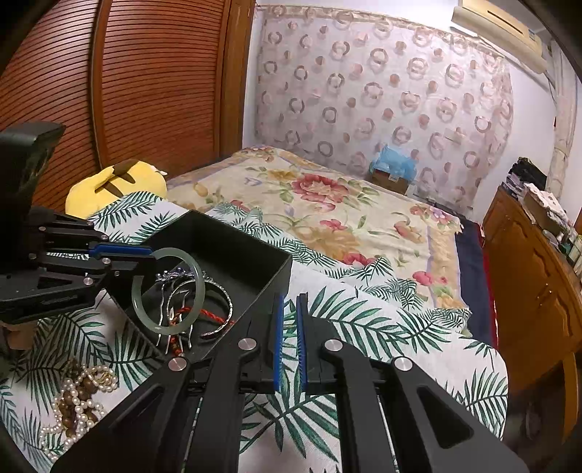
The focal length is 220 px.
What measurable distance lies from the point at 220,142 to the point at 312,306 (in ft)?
4.229

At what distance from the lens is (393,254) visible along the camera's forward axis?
0.739 m

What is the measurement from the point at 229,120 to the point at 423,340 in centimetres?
156.9

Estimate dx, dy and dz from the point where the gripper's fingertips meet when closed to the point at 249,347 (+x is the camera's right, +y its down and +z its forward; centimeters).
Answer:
(-1.6, 0.1, -5.3)

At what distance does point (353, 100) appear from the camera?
152.6 centimetres

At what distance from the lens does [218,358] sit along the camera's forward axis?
0.225ft

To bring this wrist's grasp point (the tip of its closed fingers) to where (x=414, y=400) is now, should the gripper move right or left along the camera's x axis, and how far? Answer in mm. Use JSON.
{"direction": "right", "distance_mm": 37}

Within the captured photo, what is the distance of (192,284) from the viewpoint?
20.8cm

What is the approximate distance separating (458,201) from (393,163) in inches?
26.36

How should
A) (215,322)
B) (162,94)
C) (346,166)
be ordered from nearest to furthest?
(215,322) < (162,94) < (346,166)

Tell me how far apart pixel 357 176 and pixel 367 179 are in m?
0.093

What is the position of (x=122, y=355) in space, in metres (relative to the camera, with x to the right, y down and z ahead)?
(-0.155, 0.102, 0.146)

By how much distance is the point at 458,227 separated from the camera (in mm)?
945

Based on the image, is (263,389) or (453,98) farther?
(453,98)

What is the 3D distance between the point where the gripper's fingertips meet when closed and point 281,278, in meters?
0.054

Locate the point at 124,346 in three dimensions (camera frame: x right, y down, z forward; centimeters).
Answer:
(-15.7, 9.6, 15.2)

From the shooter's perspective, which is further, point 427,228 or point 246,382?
point 427,228

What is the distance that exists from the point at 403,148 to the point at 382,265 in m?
1.478

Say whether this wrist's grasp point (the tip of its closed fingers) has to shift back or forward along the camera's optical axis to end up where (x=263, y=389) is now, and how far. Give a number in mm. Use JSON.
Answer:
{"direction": "back", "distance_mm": 64}

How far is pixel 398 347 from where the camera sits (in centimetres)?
18.2

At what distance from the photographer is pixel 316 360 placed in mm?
75

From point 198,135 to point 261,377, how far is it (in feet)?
4.128

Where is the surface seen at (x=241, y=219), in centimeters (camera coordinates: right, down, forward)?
(-16.8, -9.2, 76.7)

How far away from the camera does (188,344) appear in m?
0.165

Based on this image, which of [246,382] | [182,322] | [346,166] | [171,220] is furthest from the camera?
[346,166]

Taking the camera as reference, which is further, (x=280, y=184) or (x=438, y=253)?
(x=280, y=184)

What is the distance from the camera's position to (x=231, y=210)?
805mm
